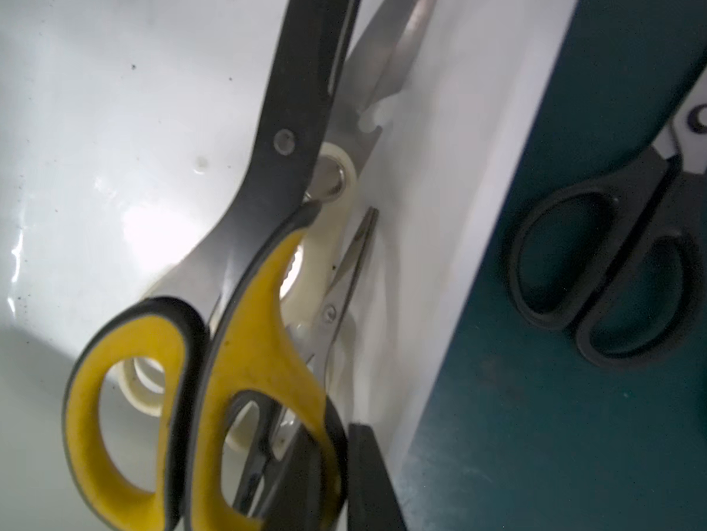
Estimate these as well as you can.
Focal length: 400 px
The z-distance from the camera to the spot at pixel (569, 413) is 17cm.
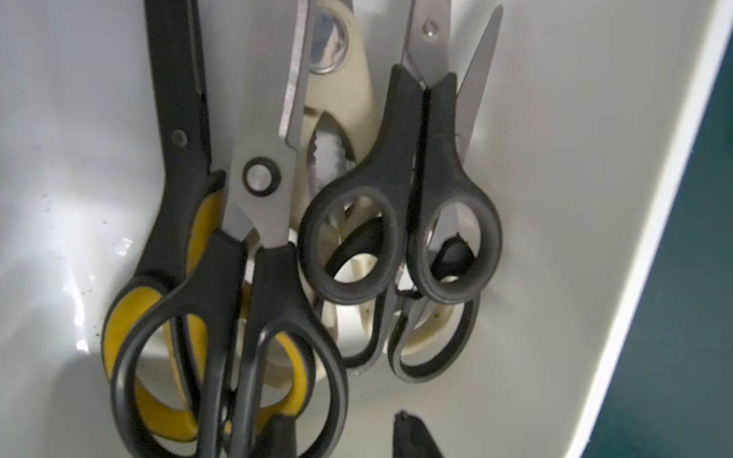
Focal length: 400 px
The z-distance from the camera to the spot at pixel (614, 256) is 9cm.
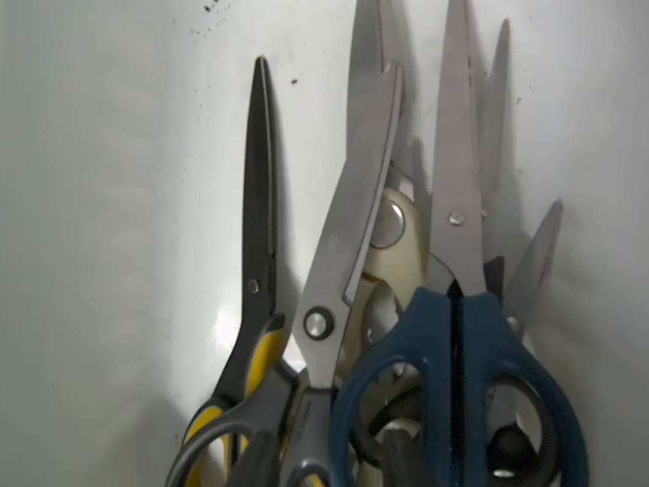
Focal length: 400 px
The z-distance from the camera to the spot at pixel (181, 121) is 16cm.
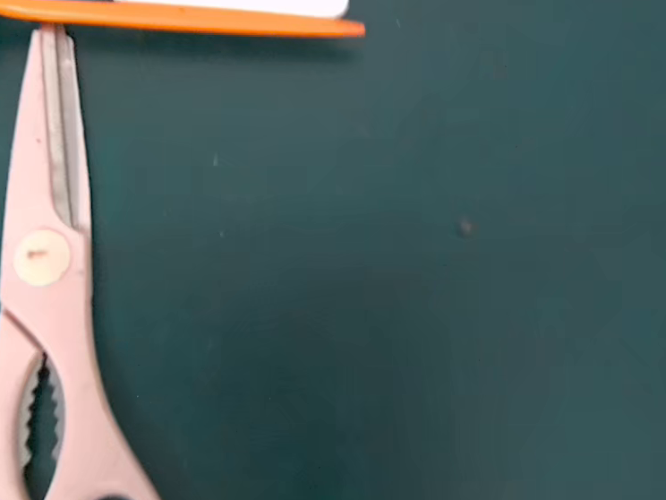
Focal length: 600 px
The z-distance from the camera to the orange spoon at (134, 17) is 21cm.
